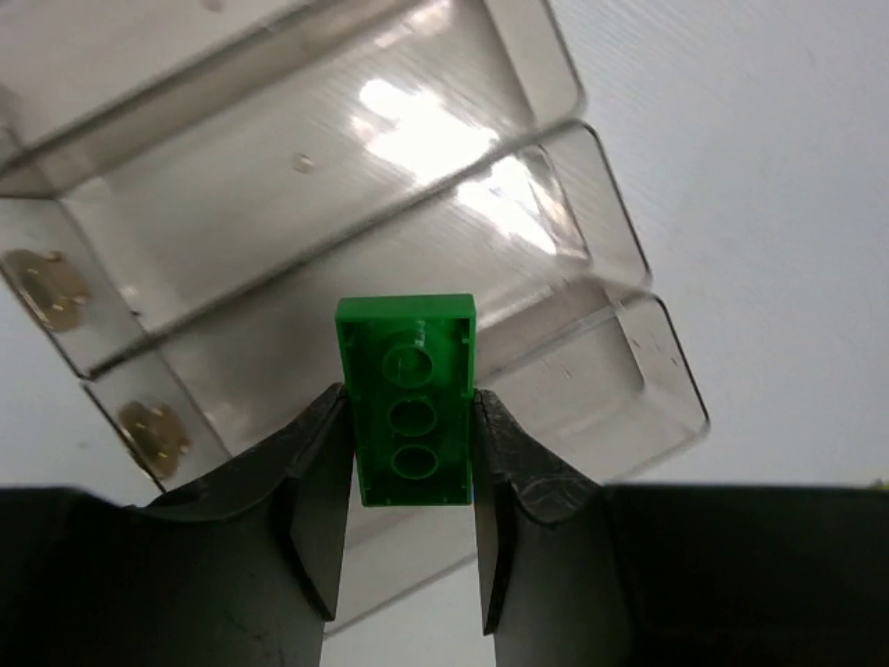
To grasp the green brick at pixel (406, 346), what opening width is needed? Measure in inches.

1.2 inches

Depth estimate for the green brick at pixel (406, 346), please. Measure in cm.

12.4 centimetres

